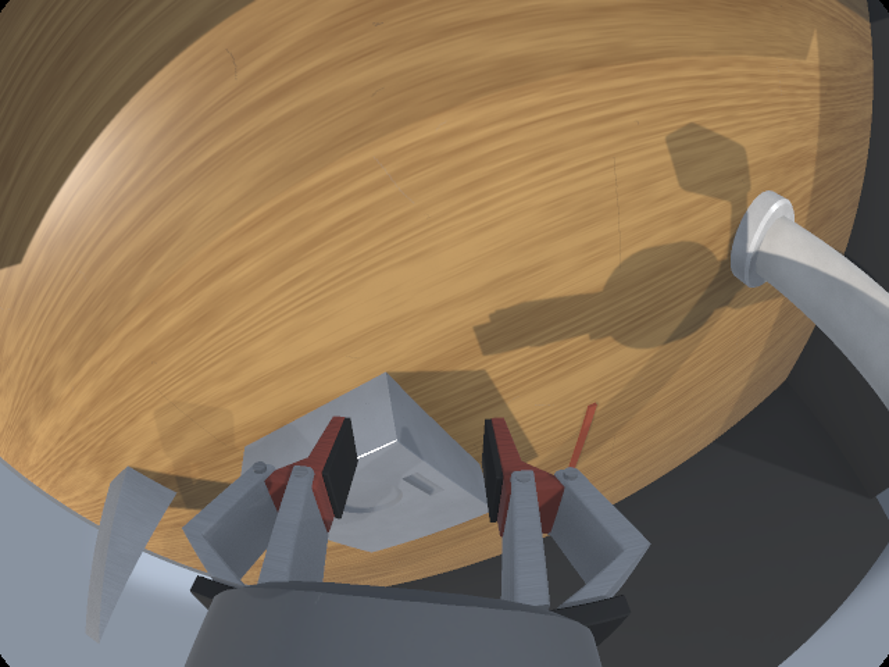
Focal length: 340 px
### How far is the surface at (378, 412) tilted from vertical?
0 deg

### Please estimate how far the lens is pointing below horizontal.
49 deg

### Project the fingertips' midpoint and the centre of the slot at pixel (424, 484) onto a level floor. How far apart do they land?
3.4 inches

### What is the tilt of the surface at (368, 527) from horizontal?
0 deg

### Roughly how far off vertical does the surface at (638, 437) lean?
90 deg

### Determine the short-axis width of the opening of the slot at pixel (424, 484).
0.4 inches

